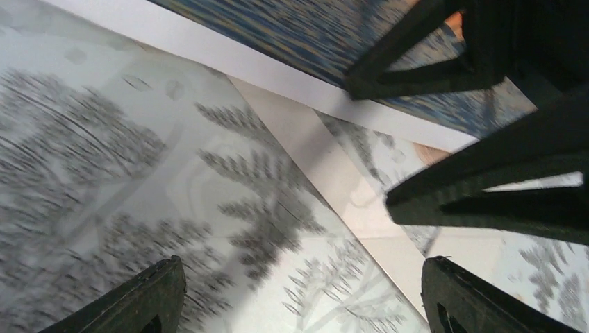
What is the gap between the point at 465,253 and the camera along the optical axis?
0.180m

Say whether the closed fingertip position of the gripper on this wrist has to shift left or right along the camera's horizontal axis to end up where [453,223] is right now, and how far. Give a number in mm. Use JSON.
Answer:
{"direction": "right", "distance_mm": 52}

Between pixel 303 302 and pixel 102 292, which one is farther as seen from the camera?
pixel 303 302

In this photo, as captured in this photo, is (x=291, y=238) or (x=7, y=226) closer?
(x=7, y=226)

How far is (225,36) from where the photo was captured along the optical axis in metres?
0.121

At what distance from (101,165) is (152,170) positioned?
1.5 cm

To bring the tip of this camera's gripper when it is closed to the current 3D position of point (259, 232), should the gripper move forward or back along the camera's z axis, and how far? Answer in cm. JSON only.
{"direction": "forward", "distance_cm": 2.2}

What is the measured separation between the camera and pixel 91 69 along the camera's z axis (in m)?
0.096

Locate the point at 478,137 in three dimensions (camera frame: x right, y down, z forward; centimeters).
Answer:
(12.5, -2.0, 20.4)

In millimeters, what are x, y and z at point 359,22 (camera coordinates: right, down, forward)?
(34, -77, 160)

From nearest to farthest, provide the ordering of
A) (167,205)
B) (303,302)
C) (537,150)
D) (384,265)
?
(537,150)
(167,205)
(303,302)
(384,265)

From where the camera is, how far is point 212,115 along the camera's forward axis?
11.4 centimetres

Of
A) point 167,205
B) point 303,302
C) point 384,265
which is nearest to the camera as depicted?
point 167,205

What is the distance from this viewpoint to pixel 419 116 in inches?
6.93

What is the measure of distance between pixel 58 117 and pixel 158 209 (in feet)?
0.132

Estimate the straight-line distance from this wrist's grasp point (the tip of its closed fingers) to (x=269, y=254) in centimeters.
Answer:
2.5

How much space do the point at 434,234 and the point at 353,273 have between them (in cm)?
6.2

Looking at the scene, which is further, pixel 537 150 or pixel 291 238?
pixel 291 238

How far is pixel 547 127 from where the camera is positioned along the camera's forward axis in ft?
0.228

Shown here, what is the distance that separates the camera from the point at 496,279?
7.57 inches

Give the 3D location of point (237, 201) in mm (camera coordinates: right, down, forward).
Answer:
(-22, 14, 114)

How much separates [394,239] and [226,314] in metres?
0.090

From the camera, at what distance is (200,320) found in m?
0.101

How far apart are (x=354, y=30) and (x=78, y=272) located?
156mm

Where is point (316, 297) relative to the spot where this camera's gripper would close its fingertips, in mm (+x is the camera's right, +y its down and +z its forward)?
(7, 21, 30)

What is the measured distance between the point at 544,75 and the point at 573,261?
0.230 m

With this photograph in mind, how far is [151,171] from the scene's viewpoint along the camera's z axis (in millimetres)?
101
